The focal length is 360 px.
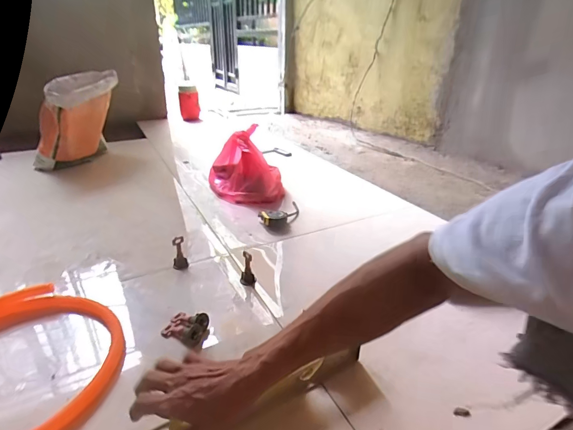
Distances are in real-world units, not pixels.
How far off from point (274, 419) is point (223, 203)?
75.2 centimetres

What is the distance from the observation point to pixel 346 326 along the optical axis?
13.62 inches

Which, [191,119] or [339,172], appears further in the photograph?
[191,119]

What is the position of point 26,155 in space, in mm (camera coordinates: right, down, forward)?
(-1057, -241, 1470)

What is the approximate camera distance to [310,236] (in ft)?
3.11

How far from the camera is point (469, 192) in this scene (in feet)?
4.40

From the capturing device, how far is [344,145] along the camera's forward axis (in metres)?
1.96

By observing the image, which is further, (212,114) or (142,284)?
(212,114)

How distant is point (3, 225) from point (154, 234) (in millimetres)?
403

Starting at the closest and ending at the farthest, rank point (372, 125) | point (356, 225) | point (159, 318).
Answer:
point (159, 318)
point (356, 225)
point (372, 125)

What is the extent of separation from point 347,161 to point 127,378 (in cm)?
136.3

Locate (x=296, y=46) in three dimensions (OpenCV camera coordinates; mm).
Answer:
(75, -1209, 2607)

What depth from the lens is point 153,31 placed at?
2070 millimetres

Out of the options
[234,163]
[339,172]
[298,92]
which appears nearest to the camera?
[234,163]

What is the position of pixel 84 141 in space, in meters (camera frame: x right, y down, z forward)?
(-0.806, -0.292, 1.444)

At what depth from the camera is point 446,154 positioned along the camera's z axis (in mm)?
1797

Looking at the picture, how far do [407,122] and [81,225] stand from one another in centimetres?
167.0

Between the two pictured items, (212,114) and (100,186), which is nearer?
(100,186)

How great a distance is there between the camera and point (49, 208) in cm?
99.6

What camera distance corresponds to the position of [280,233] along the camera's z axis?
960mm

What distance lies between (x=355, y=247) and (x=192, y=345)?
0.47 meters

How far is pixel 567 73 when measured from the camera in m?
0.93

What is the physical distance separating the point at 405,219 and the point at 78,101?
1.26 metres
